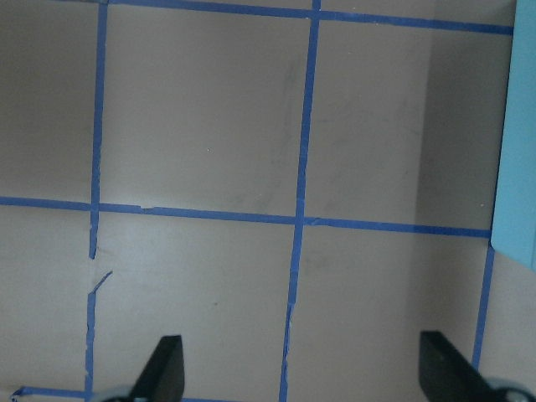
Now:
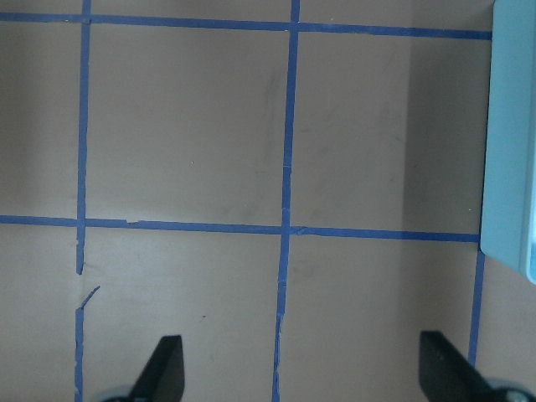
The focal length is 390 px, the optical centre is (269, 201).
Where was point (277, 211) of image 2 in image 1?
[292, 201]
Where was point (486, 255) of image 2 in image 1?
[496, 251]
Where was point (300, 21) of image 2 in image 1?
[321, 9]
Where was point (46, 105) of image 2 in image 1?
[61, 88]
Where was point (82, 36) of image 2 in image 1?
[99, 18]
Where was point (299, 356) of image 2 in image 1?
[308, 344]
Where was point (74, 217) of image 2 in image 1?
[88, 201]
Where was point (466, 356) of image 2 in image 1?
[471, 351]
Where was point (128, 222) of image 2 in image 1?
[142, 208]
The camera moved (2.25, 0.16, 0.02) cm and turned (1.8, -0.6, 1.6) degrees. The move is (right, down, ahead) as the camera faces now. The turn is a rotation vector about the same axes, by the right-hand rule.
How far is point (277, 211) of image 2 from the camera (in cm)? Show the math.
Match in image 1: (292, 201)
Lens distortion: small
Without the rotation = (292, 201) rotated by (-1.8, 0.6, -1.6) degrees = (296, 213)
Shift in x = 296 - 277 = 19 px
Pixels from centre = 296 - 269 = 27 px
Depth = (focal length * move right - pixels from centre * move ahead) / shift = (390 * 2.25 - 27 * 0.02) / 19 = (877.5 - 0.54) / 19 = 876.96 / 19 = 46.2 cm
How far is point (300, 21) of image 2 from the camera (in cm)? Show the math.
Match in image 1: (321, 9)
Lens distortion: small
Without the rotation = (321, 9) rotated by (-1.8, 0.6, -1.6) degrees = (319, 22)
Shift in x = 319 - 300 = 19 px
Pixels from centre = 319 - 269 = 50 px
Depth = (focal length * move right - pixels from centre * move ahead) / shift = (390 * 2.25 - 50 * 0.02) / 19 = (877.5 - 1) / 19 = 876.5 / 19 = 46.1 cm
